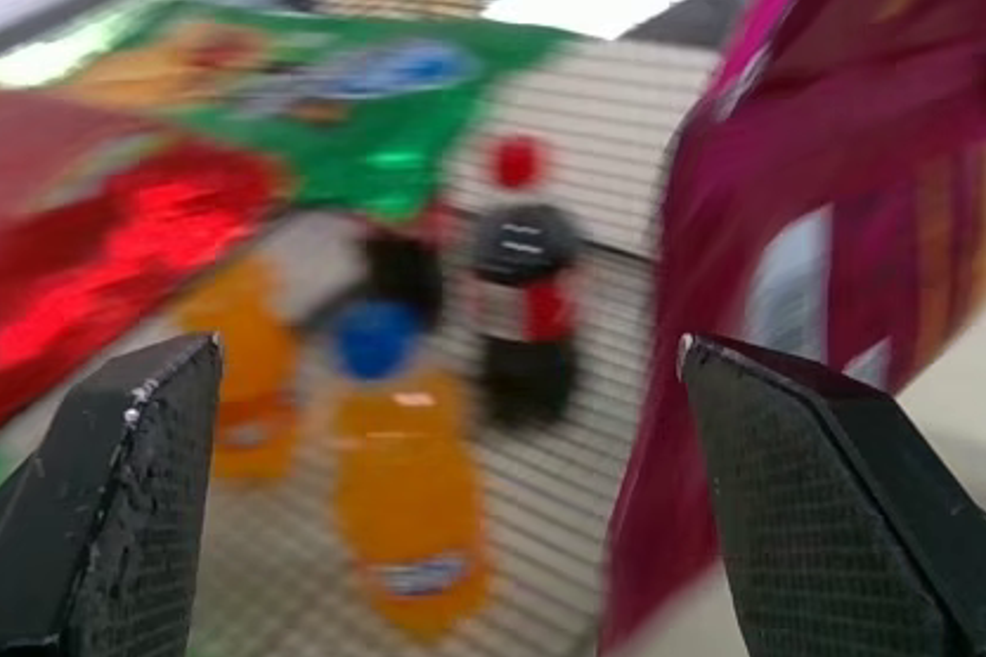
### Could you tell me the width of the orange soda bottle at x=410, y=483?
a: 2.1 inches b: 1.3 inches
a

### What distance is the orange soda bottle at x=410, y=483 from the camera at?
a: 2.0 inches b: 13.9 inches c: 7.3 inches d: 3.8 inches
b

